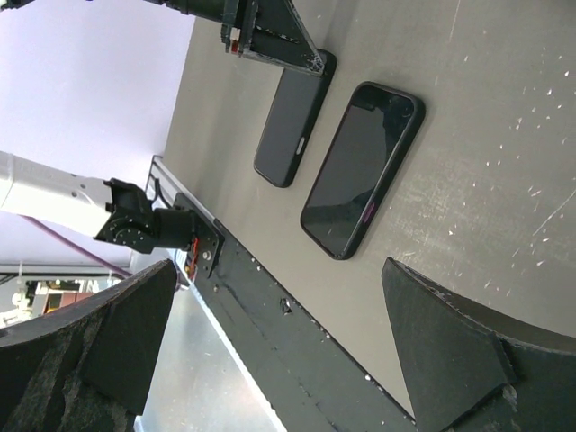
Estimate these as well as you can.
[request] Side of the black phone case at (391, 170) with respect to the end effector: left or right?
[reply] Right
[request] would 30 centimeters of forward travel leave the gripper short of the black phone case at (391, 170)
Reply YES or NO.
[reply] NO
